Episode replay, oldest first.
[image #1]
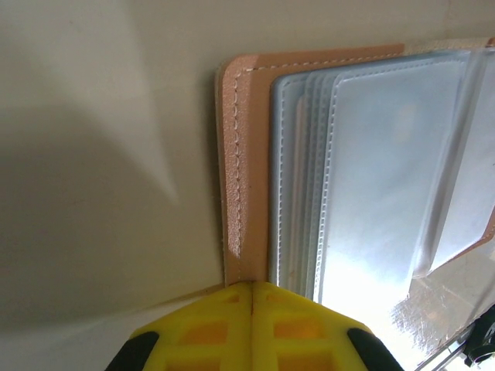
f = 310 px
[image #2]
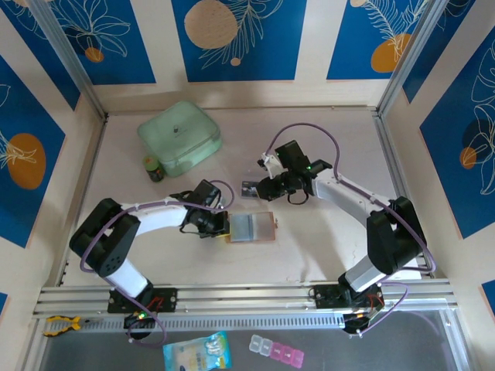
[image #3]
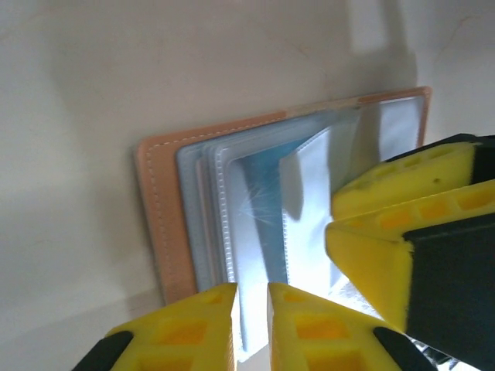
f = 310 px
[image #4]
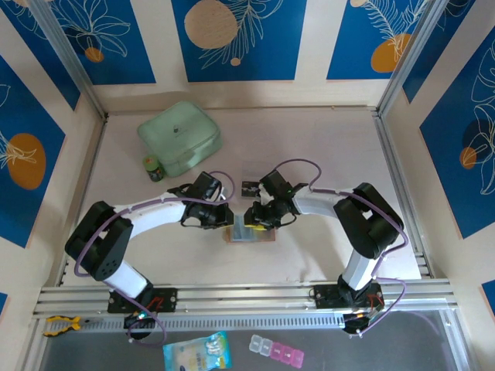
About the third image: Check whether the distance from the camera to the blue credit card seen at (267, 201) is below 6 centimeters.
No
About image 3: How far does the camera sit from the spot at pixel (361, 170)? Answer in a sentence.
The distance from the camera to the spot at pixel (361, 170) is 16 centimeters.
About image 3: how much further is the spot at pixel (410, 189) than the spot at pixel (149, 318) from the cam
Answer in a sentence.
Seen from the camera, the spot at pixel (410, 189) lies further off than the spot at pixel (149, 318) by about 6 centimeters.
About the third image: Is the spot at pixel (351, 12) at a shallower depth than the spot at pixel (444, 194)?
No
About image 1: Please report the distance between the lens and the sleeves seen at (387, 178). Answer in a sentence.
The photo places the sleeves seen at (387, 178) at a depth of 9 centimeters.
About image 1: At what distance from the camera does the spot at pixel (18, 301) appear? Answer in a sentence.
Measured from the camera, the spot at pixel (18, 301) is 6 centimeters away.
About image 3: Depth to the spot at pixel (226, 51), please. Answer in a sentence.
The spot at pixel (226, 51) appears at a camera distance of 10 centimeters.
